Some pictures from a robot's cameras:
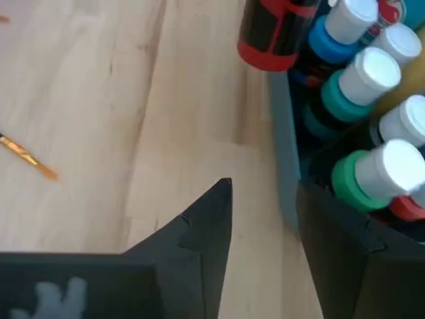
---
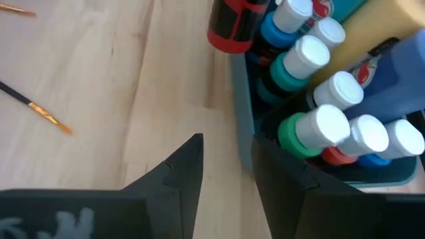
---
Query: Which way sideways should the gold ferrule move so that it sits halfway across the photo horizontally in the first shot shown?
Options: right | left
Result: right
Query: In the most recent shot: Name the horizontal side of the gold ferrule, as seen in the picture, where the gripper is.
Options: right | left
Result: right
